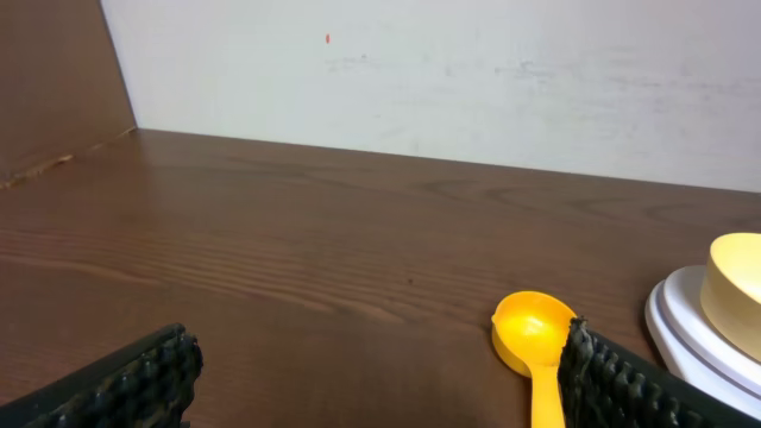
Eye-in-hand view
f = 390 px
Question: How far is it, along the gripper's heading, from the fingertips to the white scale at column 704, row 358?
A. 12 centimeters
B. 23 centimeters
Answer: A. 12 centimeters

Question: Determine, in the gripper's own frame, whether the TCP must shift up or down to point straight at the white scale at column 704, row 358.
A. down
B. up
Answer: A. down

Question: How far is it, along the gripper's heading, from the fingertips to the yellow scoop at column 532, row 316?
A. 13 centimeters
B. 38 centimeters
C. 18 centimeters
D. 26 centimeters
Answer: C. 18 centimeters

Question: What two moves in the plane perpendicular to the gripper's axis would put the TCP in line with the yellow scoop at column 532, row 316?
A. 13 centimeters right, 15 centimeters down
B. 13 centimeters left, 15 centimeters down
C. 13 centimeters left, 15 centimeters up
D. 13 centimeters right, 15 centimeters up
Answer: A. 13 centimeters right, 15 centimeters down

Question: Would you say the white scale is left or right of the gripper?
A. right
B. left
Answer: A. right

